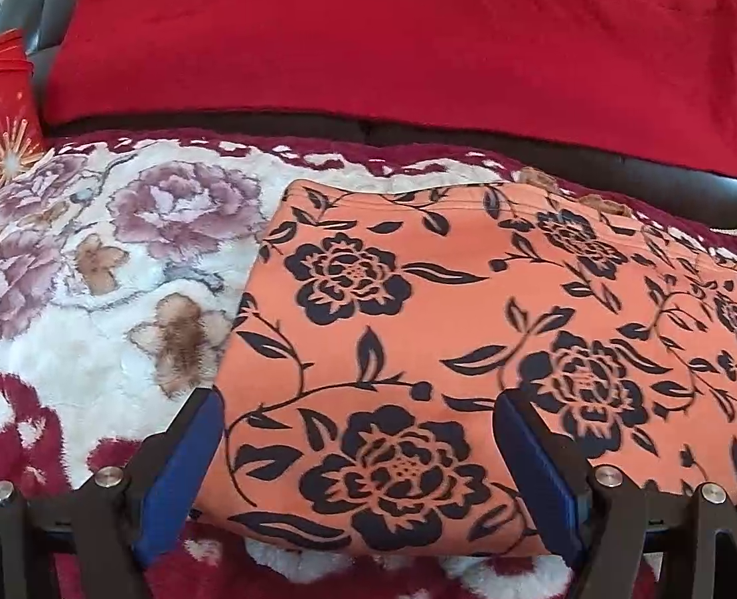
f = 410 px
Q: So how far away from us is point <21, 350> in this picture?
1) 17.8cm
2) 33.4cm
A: 1
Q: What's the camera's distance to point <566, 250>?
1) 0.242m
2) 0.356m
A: 1
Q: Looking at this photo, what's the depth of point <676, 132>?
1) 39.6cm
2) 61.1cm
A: 1
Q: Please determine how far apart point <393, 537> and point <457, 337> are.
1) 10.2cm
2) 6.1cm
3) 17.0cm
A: 1
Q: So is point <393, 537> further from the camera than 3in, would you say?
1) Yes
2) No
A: 1
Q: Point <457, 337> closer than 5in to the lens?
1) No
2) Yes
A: 1
